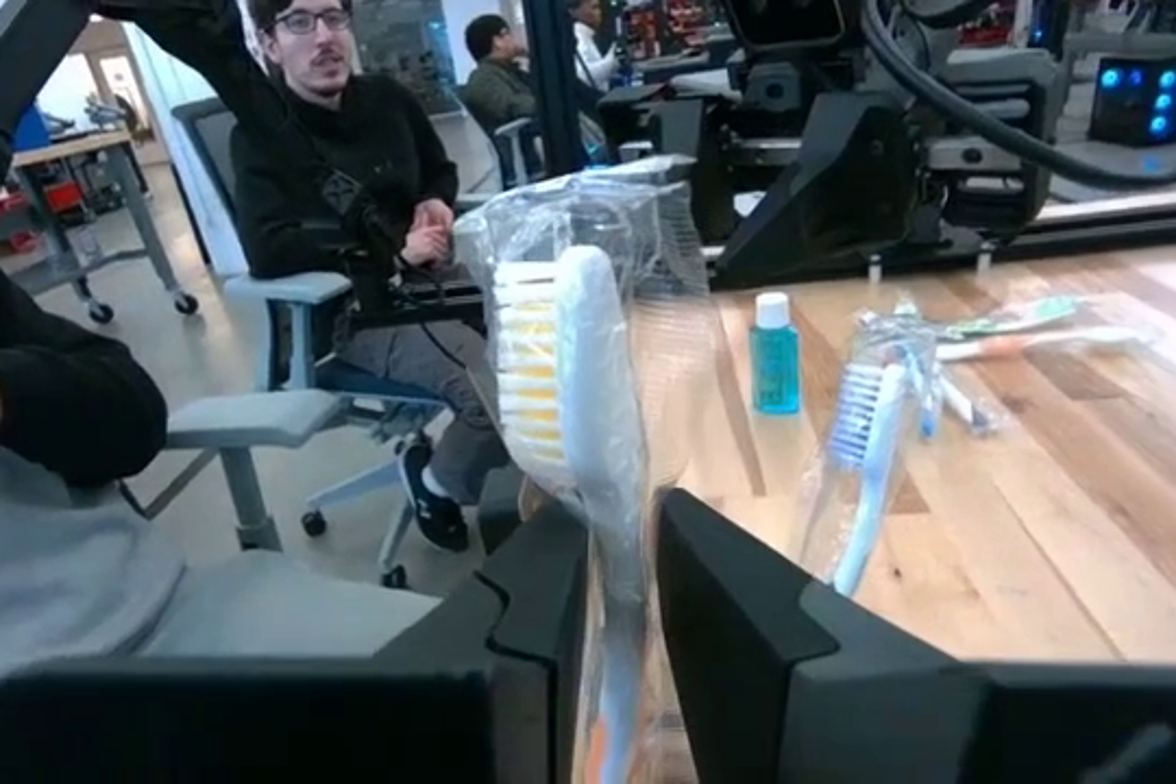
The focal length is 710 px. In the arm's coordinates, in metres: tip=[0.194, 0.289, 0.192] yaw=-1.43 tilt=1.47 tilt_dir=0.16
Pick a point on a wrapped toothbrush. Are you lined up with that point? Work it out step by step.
Wrapped toothbrush: pixel (576, 414)
Spot straight below the gripper: (622, 517)
Offset right in the image ≈ -0.004 m
Offset up in the image ≈ -0.012 m, ignoring height (the point only appears above the landing spot because of the viewpoint)
Image right, in the arm's axes = (cos(yaw), sin(yaw)) = (cos(-1.43), sin(-1.43)) = (0.140, -0.990)
Image up, in the arm's axes = (-sin(yaw), cos(yaw)) = (0.990, 0.140)
Move = offset right × image right + offset up × image up = -0.004 × (0.140, -0.990) + (-0.012) × (0.990, 0.140) = (-0.012, 0.002) m
New position = tip + move = (0.194, 0.289) + (-0.012, 0.002) = (0.182, 0.291) m
Length of the move = √((-0.012)² + 0.002²) = 0.012 m
Lined up (within 0.02 m)? 0.012 < 0.02, so yes
